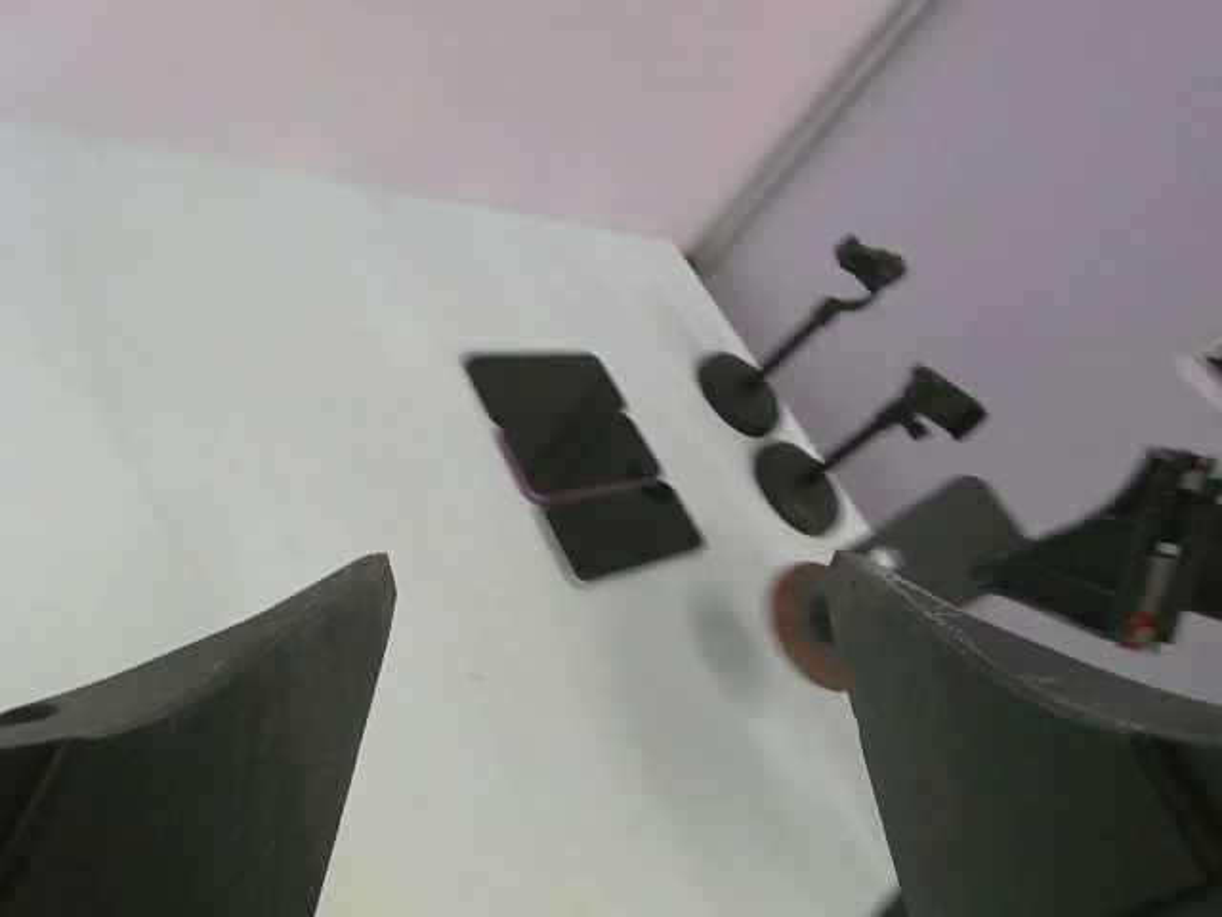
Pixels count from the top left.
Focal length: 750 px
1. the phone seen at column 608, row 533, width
2.6 inches
